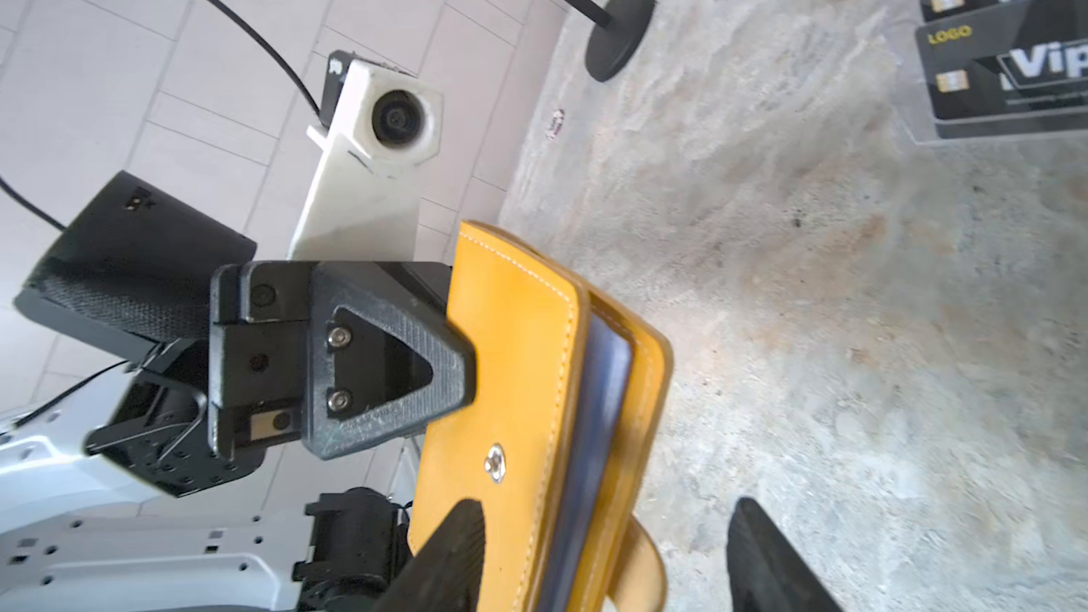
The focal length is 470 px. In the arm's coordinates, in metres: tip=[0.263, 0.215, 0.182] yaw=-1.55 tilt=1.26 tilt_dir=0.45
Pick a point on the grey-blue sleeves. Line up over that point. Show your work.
Grey-blue sleeves: pixel (606, 386)
Where the gripper would land: (958, 553)
Offset right in the picture: about 0.000 m
Offset up in the picture: about 0.025 m
Picture right, in the arm's axes = (cos(yaw), sin(yaw)) = (cos(-1.55), sin(-1.55)) = (0.021, -1.000)
Picture up, in the arm's axes = (-sin(yaw), cos(yaw)) = (1.000, 0.021)
Move = offset right * picture right + offset up * picture up = 0.000 * (0.021, -1.000) + 0.025 * (1.000, 0.021) = (0.025, 0.001) m
New position = tip + move = (0.263, 0.215) + (0.025, 0.001) = (0.288, 0.216) m
Distance to move = sqrt(0.025^2 + 0.001^2) = 0.025 m
Lined up before moving (within 0.02 m)? 0.025 >= 0.02, so no
